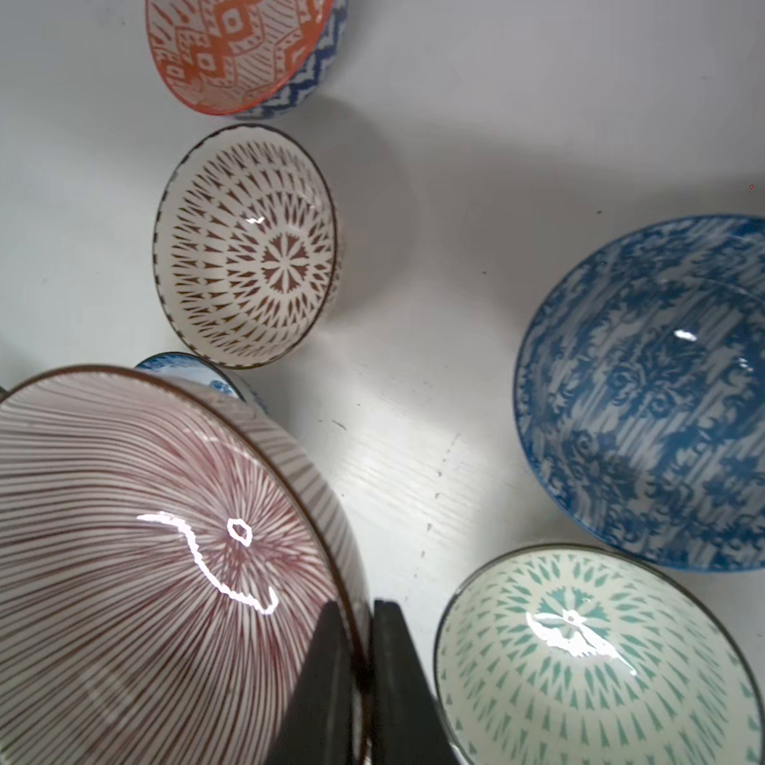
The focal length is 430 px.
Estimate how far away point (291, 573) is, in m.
0.126
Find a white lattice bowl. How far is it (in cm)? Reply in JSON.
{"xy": [248, 243], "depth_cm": 26.0}
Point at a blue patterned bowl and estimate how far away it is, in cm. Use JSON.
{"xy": [720, 375], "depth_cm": 18.2}
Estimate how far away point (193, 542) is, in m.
0.136
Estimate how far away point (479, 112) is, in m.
0.221
